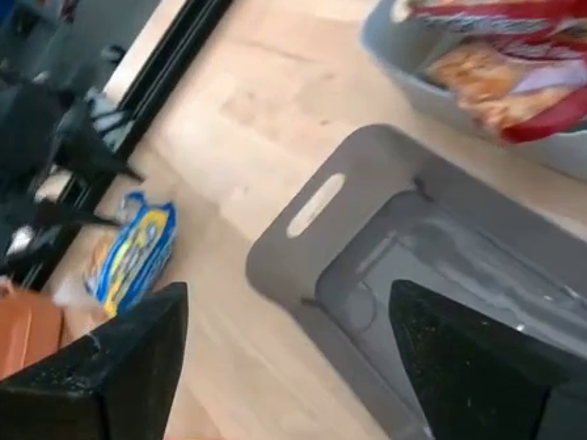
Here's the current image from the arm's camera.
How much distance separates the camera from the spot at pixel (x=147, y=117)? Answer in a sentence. From where the picture was taken, the spot at pixel (x=147, y=117) is about 21.9 in away.
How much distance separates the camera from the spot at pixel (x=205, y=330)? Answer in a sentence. From where the picture was taken, the spot at pixel (x=205, y=330) is about 15.5 in away.
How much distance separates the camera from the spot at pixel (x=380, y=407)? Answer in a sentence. From where the picture was taken, the spot at pixel (x=380, y=407) is about 11.6 in away.
